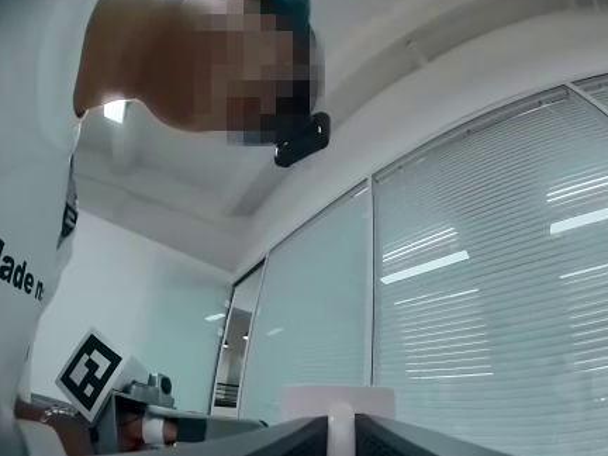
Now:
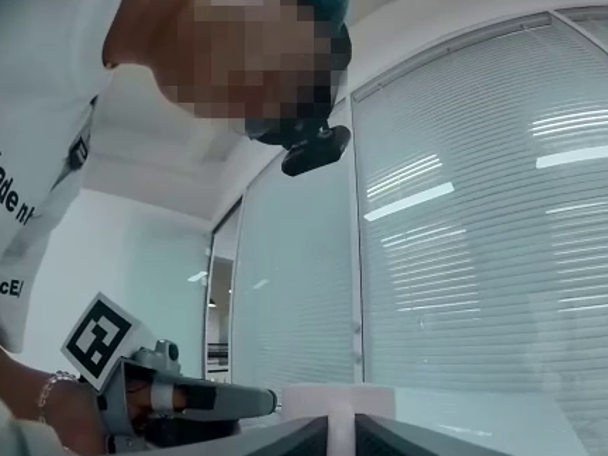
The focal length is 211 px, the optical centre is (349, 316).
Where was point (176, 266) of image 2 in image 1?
[194, 315]
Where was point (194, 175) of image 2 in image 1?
[222, 227]
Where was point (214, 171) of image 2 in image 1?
[241, 224]
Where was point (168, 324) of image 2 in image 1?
[180, 369]
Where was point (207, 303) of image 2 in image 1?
[221, 353]
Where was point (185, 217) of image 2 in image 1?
[208, 267]
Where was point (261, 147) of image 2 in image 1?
[285, 213]
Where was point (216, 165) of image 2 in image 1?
[242, 219]
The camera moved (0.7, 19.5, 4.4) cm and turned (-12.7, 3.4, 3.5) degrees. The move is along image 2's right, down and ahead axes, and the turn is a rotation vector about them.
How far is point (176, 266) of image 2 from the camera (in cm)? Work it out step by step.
Same point in image 1: (194, 315)
Lens distortion: too large to triangulate
Depth by eye ≈ 209.6 cm
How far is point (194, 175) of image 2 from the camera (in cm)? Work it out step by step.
Same point in image 1: (222, 227)
Lens distortion: too large to triangulate
Depth by eye ≈ 226.5 cm
